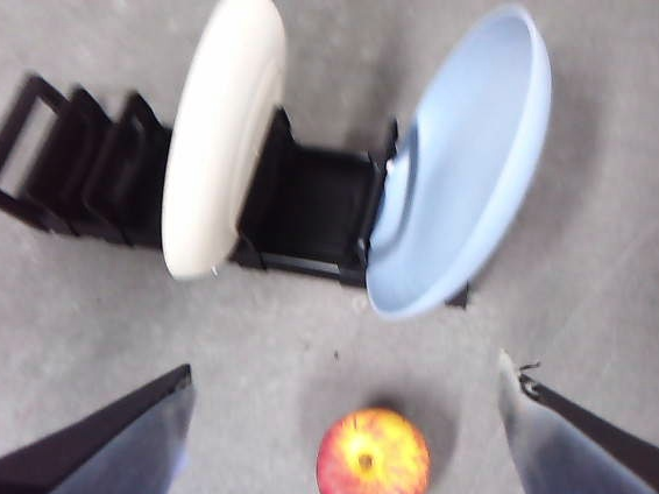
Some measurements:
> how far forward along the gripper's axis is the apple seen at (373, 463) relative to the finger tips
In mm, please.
139 millimeters from the fingertips.
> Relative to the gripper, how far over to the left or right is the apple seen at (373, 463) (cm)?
Roughly 1.4 centimeters right.
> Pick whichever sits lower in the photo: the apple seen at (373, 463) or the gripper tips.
In the photo, the apple seen at (373, 463) appears lower than the gripper tips.
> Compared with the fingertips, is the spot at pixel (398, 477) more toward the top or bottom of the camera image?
The spot at pixel (398, 477) is nearer the bottom of the camera image than the fingertips.
